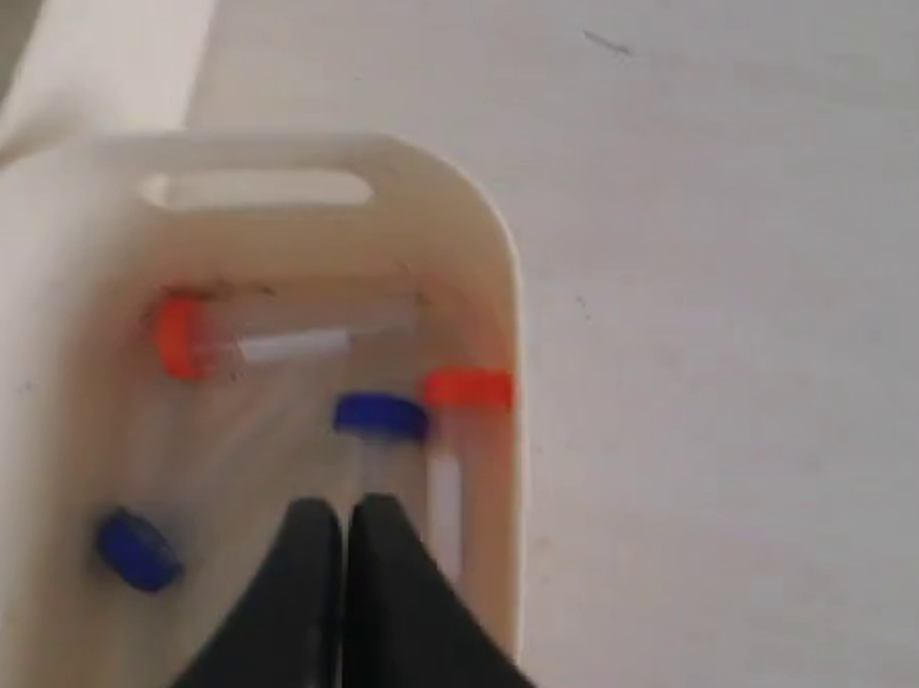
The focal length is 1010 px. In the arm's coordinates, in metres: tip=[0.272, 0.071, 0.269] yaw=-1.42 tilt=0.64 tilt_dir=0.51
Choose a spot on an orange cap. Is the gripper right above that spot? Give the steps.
Orange cap: pixel (178, 318)
Where the gripper would land: (514, 557)
Error right in the image ≈ -0.130 m
Error up in the image ≈ 0.091 m
Image right, in the arm's axes = (cos(yaw), sin(yaw)) = (cos(-1.42), sin(-1.42)) = (0.150, -0.989)
Image up, in the arm's axes = (-sin(yaw), cos(yaw)) = (0.989, 0.150)
Move = error right * image right + error up * image up = -0.130 * (0.150, -0.989) + 0.091 * (0.989, 0.150) = (0.070, 0.142) m
New position = tip + move = (0.272, 0.071) + (0.070, 0.142) = (0.342, 0.213) m
Length of the move = sqrt(0.070^2 + 0.142^2) = 0.158 m
Lined up (within 0.02 m)? 0.158 >= 0.02, so no
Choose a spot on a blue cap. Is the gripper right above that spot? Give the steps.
Blue cap: pixel (365, 415)
Where the gripper would land: (514, 557)
Error right in the image ≈ -0.053 m
Error up in the image ≈ 0.051 m
Image right, in the arm's axes = (cos(yaw), sin(yaw)) = (cos(-1.42), sin(-1.42)) = (0.150, -0.989)
Image up, in the arm's axes = (-sin(yaw), cos(yaw)) = (0.989, 0.150)
Move = error right * image right + error up * image up = -0.053 * (0.150, -0.989) + 0.051 * (0.989, 0.150) = (0.042, 0.060) m
New position = tip + move = (0.272, 0.071) + (0.042, 0.060) = (0.314, 0.131) m
Length of the move = sqrt(0.042^2 + 0.060^2) = 0.073 m
Lined up (within 0.02 m)? 0.073 >= 0.02, so no
